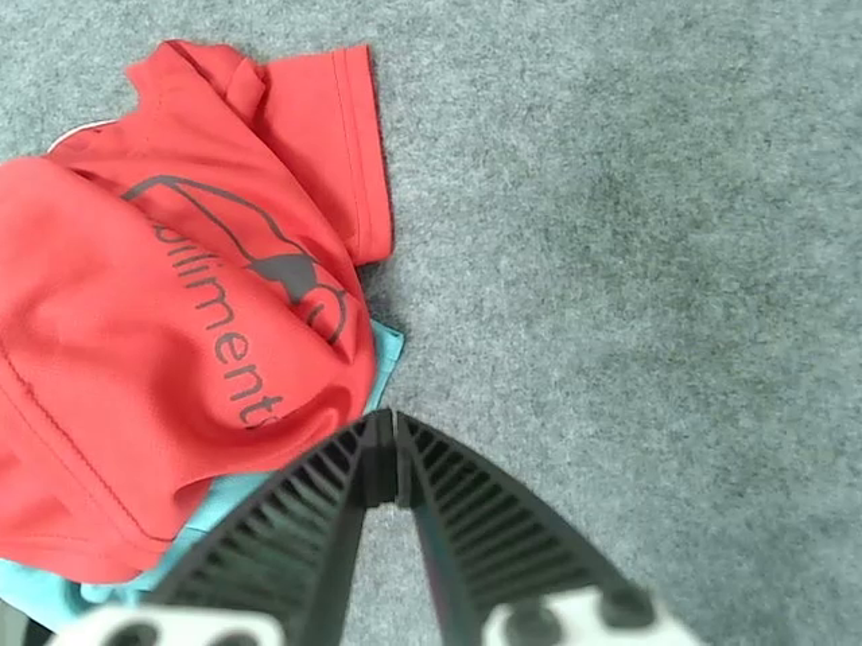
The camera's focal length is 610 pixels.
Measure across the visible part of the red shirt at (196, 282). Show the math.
Real span: about 17.8 cm
Endpoints: (196, 45), (196, 508)
Span in pixels = 508 - 45 = 463 px
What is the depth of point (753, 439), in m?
0.259
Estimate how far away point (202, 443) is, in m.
0.196
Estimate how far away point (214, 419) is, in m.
0.204
